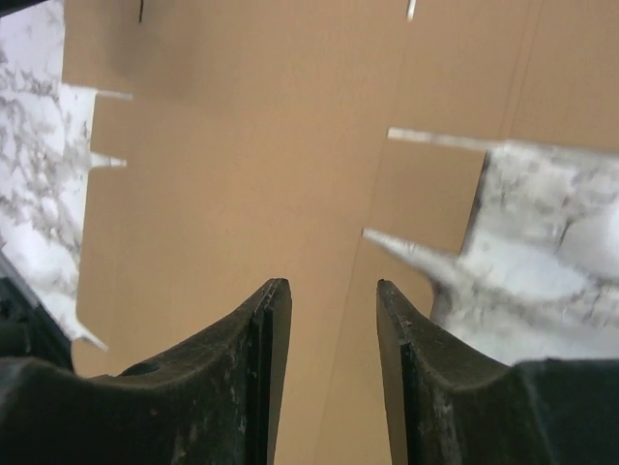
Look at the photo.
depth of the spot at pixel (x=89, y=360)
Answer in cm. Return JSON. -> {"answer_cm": 44.0}
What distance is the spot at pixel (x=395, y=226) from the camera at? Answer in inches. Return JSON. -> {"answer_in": 9.1}
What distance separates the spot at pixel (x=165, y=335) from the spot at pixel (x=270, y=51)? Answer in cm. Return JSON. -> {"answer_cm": 24.0}
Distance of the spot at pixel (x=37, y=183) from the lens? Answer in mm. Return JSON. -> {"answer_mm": 504}
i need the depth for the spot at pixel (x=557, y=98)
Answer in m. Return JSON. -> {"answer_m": 0.180}
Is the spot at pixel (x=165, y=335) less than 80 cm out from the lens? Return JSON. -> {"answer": true}
